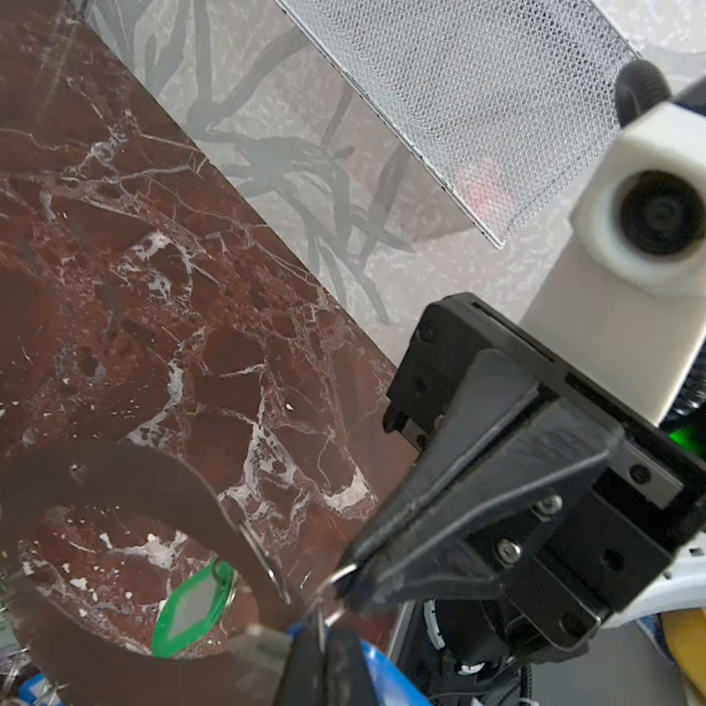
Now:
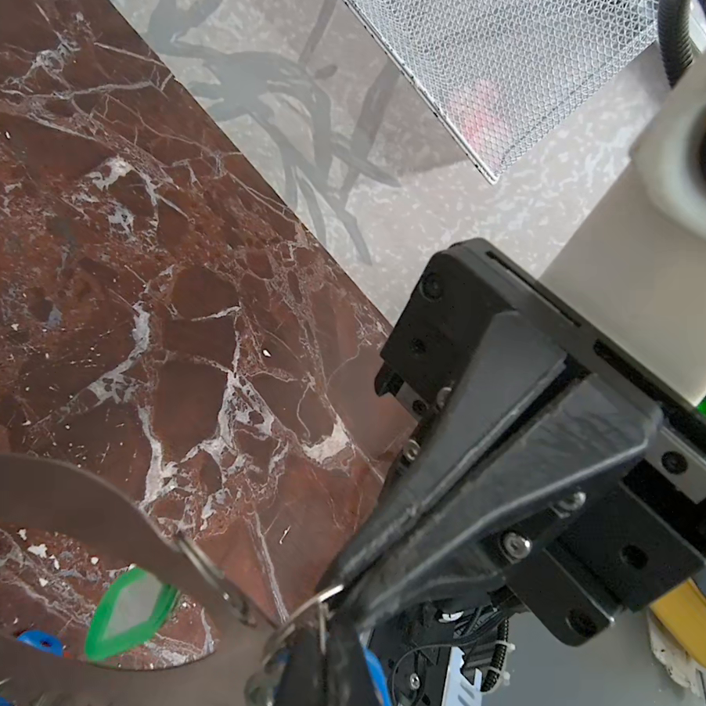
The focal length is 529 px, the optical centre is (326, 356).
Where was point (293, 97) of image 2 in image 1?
[315, 175]
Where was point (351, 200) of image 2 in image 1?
[369, 266]
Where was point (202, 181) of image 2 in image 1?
[232, 251]
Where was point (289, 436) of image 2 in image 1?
[310, 485]
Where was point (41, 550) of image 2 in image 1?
[81, 583]
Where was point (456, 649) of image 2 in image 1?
[477, 701]
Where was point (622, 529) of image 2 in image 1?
[601, 535]
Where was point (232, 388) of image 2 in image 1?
[256, 439]
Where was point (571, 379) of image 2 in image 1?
[543, 401]
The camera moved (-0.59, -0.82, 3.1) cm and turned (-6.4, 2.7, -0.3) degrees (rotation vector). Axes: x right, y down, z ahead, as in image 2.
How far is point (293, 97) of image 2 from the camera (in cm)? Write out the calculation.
In image 1: (315, 175)
Lens distortion: small, but non-square pixels can throw off triangulation
Depth: about 62.4 cm
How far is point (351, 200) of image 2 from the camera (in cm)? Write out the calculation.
In image 1: (369, 266)
Lens distortion: small, but non-square pixels can throw off triangulation
Depth: about 65.7 cm
